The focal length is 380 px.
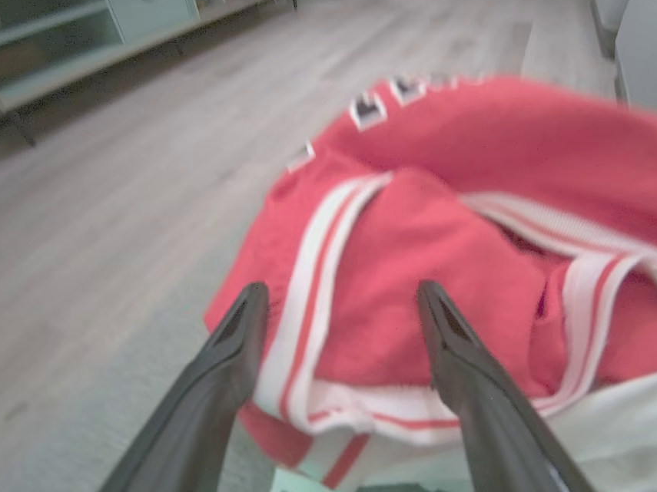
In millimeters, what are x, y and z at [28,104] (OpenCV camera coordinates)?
(-1335, -631, 1694)

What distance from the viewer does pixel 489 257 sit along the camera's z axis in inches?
4.59

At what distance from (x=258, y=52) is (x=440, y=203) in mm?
2009

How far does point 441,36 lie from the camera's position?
173.3cm

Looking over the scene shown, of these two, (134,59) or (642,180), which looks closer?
(642,180)

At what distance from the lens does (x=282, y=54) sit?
1806 millimetres

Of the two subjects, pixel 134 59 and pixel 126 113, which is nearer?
pixel 126 113

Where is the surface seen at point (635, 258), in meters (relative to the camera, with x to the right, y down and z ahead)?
(0.102, 0.004, 0.120)

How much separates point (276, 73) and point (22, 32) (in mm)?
870

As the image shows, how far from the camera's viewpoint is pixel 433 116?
0.15 m

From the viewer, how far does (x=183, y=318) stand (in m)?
0.18

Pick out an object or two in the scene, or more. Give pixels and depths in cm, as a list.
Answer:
- floor (2, 239): 93.8 cm

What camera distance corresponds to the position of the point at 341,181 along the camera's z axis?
137mm

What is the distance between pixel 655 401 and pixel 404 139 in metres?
0.12

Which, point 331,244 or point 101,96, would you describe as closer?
point 331,244

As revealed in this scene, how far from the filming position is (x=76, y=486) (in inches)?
5.22

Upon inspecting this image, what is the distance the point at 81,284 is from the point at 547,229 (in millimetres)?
872

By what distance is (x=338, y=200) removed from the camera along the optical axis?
123mm
